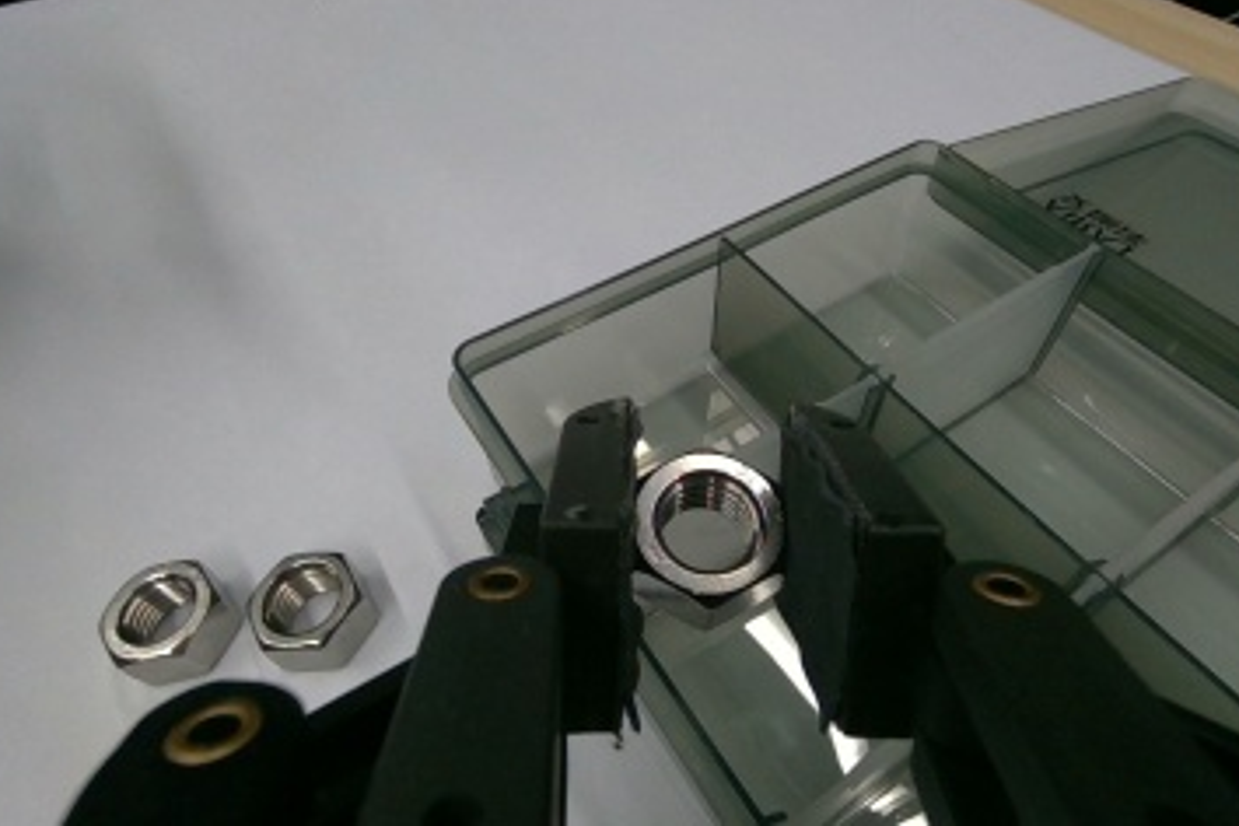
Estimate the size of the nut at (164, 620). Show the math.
Physical size ≈ 2.4 cm
Endpoints: (126, 583), (211, 667)
Size in pixels = √((211 − 126)² + (667 − 583)²) = 120 px
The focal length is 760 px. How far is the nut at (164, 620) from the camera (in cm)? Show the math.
Depth = focal length × physical size / size in pixels = 760 × 2.4 / 120 = 15.2 cm
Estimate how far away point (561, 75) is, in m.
0.28
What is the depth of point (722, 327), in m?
0.18
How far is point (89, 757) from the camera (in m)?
0.14
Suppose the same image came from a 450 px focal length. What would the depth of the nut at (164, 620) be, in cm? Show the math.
Depth = focal length × physical size / size in pixels = 450 × 2.4 / 120 = 9.0 cm
